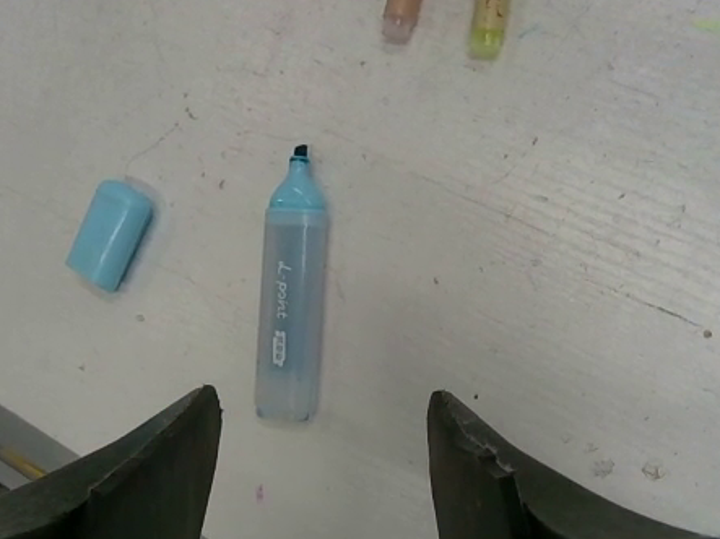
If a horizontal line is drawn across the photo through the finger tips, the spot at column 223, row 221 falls above it.
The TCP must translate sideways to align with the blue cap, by 87 mm to the left.
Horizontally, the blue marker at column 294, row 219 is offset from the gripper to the left.
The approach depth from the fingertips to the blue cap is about 110 mm.
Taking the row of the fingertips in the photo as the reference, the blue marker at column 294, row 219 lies above it.
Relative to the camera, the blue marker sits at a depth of 232 mm.
